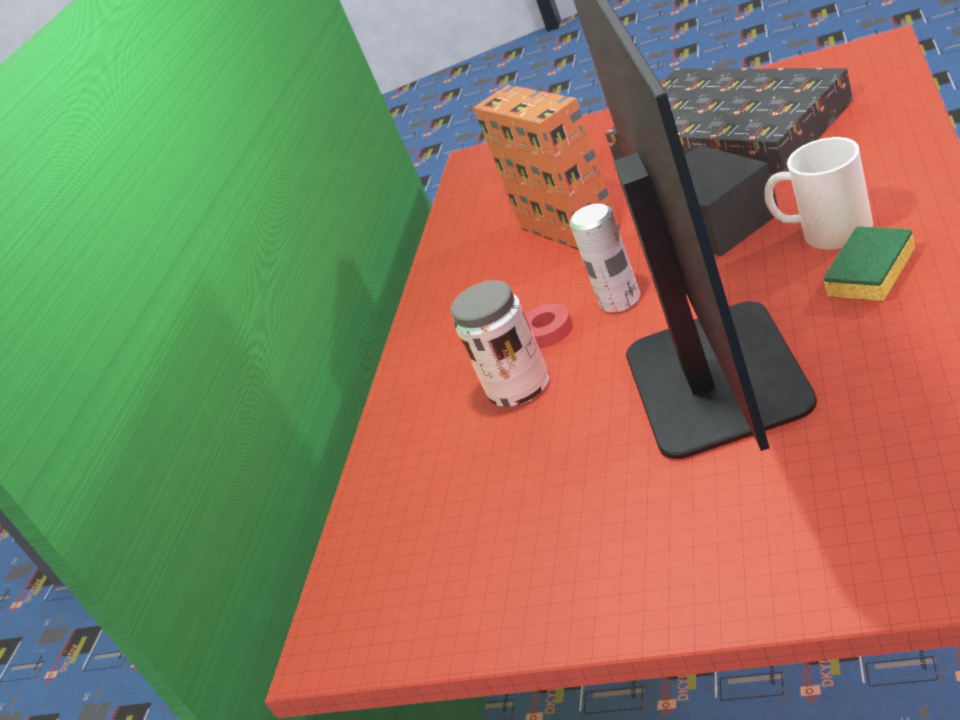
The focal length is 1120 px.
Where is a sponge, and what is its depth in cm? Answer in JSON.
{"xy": [869, 263], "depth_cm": 125.2}
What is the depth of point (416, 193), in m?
2.001
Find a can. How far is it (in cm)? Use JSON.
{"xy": [605, 258], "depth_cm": 135.1}
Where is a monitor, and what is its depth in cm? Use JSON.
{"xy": [682, 268], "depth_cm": 108.0}
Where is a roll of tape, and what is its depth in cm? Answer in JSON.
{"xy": [555, 322], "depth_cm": 140.2}
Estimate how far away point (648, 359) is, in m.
1.289
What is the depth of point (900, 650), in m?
0.922
